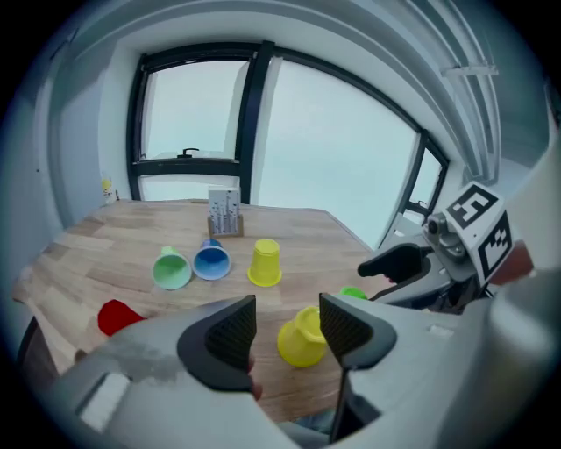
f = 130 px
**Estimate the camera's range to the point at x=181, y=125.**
63.7 cm.

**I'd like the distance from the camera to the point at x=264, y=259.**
23.5 cm.

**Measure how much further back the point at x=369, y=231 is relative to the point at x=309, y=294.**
114.3 cm.

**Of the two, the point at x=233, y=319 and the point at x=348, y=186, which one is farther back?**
The point at x=348, y=186.

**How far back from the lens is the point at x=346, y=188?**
108.0 cm.

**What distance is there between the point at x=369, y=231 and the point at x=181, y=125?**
200.5 cm.

